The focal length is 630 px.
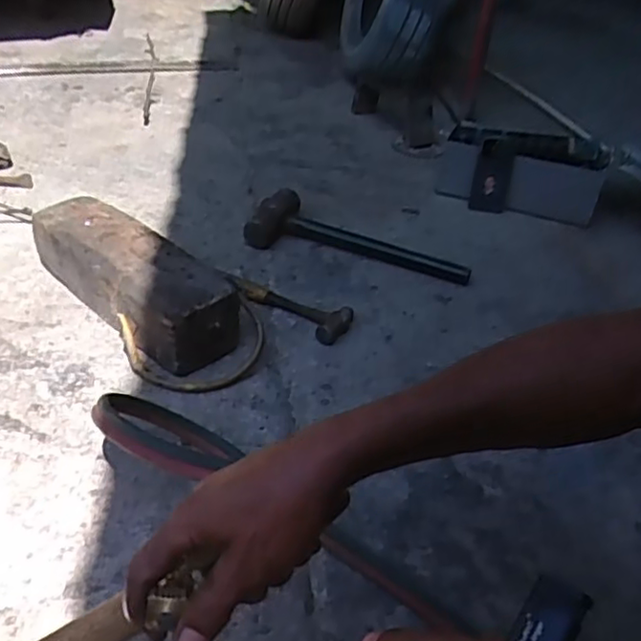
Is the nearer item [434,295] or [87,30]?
[434,295]

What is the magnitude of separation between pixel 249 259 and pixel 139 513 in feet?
1.884

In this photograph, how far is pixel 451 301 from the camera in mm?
1139

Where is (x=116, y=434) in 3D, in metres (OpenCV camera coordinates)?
(-0.201, 0.112, 0.624)

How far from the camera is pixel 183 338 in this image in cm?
87.9

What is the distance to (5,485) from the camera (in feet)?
2.524

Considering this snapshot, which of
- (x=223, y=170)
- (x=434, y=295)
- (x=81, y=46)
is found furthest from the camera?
(x=81, y=46)

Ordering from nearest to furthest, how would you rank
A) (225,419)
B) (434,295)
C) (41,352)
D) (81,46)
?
(225,419), (41,352), (434,295), (81,46)

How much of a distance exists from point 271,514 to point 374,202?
111.9 centimetres

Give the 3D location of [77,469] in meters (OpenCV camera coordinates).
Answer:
(-0.304, 0.186, 0.793)

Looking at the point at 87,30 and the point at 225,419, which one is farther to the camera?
the point at 87,30

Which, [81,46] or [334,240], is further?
[81,46]

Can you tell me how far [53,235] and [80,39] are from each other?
1.488 meters

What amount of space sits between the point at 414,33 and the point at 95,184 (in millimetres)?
1065

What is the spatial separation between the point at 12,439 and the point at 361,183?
0.965 meters

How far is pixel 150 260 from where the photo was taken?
96.3cm

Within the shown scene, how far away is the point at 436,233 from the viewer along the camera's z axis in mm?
1311

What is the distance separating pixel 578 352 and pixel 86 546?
572mm

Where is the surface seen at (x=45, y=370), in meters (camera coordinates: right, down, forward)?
(-0.402, 0.073, 0.927)

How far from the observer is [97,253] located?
99.5 centimetres

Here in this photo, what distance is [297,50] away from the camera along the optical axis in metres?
2.509

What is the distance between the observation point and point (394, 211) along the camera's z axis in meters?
1.379

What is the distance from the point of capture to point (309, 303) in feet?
3.517
